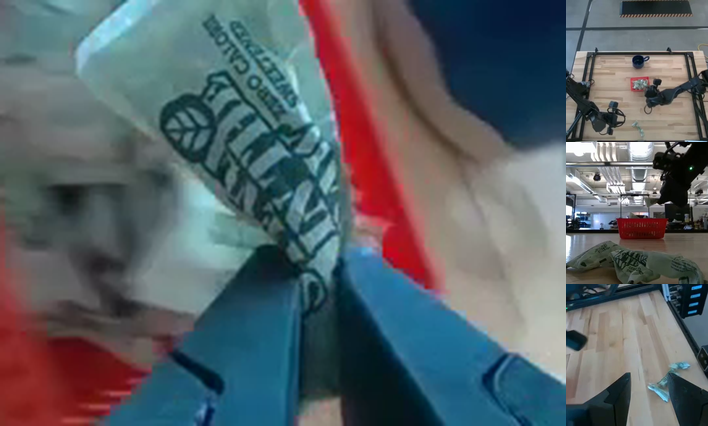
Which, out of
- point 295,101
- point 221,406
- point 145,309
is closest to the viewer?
point 221,406

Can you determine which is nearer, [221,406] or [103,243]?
[221,406]

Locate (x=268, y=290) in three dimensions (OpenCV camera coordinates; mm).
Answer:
(-2, 8, 91)

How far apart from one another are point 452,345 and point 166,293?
98mm

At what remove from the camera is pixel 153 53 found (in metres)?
0.106

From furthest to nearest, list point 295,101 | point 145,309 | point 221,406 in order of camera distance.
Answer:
1. point 145,309
2. point 295,101
3. point 221,406

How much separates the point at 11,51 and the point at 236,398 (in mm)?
122

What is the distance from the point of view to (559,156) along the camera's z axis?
39.3cm

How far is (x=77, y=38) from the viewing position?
0.588 feet

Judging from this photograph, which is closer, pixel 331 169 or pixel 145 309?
pixel 331 169

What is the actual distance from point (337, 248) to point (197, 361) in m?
0.036

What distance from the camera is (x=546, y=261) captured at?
1.184ft

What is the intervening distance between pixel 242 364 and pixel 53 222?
0.118 meters

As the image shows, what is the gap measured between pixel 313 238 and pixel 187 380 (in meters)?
0.038

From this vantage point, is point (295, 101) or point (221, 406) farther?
point (295, 101)

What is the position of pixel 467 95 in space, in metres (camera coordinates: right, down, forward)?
(0.066, -0.042, 0.307)

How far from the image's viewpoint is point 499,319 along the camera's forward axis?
0.326 m

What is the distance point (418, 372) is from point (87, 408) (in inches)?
5.14

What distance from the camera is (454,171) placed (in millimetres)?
334

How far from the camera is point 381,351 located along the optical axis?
8.4cm

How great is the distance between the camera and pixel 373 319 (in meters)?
0.087

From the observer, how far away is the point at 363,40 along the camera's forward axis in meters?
0.319

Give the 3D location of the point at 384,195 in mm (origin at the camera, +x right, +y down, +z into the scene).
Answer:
(25, -5, 215)
